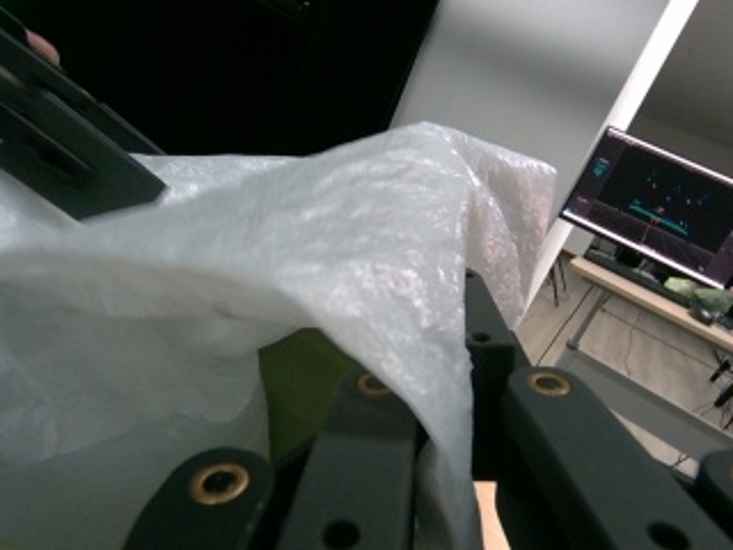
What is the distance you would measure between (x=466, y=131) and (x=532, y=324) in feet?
5.771

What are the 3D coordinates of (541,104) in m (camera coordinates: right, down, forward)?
(0.617, -0.601, 1.720)

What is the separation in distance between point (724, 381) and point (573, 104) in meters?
3.243

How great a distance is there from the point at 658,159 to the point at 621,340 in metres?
2.451

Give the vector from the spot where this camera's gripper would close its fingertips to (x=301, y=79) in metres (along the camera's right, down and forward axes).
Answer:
(-0.213, -0.613, 1.429)

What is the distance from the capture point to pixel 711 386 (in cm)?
351.7

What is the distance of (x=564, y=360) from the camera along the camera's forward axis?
1.864 metres

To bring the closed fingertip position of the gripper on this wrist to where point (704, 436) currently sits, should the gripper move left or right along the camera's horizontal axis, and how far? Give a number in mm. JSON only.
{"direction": "right", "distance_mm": 1164}

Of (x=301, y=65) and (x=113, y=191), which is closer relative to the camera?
(x=113, y=191)

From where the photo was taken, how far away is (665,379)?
325.6 centimetres

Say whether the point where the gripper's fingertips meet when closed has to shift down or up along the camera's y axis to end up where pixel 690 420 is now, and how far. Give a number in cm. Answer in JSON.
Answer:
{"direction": "down", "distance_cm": 50.2}

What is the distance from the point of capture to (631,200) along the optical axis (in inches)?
67.24

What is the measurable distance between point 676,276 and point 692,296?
133mm

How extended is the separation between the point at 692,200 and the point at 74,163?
1.897 meters

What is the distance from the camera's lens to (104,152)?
19.1cm

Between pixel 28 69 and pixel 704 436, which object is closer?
pixel 28 69

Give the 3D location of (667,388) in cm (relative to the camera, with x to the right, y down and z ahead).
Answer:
(194.1, 73.0, 310.5)

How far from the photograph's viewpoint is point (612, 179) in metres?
1.723

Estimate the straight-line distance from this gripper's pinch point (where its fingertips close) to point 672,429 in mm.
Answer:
2009

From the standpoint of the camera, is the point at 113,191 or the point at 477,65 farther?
the point at 477,65

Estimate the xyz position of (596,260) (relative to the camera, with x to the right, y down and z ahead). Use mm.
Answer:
(794, -52, 1677)

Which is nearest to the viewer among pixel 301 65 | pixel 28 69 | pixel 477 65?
pixel 28 69

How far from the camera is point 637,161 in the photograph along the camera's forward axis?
168.1 centimetres

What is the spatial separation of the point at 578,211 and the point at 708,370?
308.9 centimetres

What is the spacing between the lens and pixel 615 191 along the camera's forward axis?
172.7 centimetres

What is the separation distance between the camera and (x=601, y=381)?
181.2 cm

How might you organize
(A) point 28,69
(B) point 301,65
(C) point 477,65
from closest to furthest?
(A) point 28,69, (B) point 301,65, (C) point 477,65
